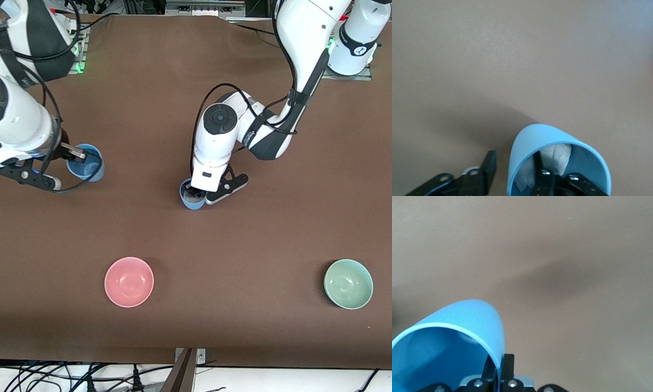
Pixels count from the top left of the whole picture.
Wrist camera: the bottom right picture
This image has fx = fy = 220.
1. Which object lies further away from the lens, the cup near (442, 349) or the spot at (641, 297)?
the spot at (641, 297)
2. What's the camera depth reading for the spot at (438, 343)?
21.3 centimetres
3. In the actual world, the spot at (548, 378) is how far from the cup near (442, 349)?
37.5 centimetres
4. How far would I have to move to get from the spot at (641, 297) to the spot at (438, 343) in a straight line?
43.9 centimetres
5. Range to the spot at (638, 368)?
55.1 centimetres
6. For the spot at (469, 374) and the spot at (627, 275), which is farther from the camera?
the spot at (627, 275)
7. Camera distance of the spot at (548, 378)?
52.9 centimetres
